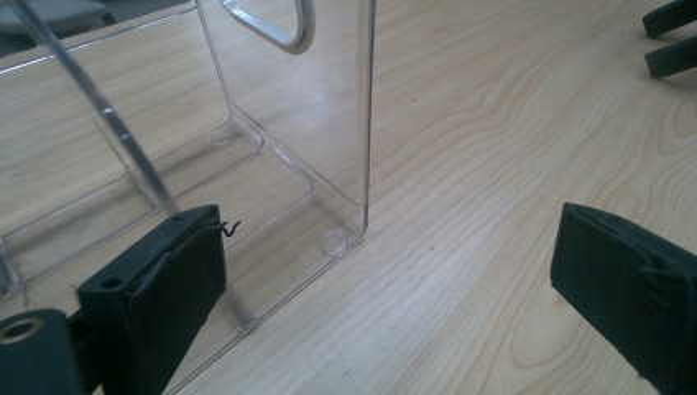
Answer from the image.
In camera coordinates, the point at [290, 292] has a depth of 0.184m.
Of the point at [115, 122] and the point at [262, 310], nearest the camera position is the point at [262, 310].
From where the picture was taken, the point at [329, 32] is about 0.133m away.
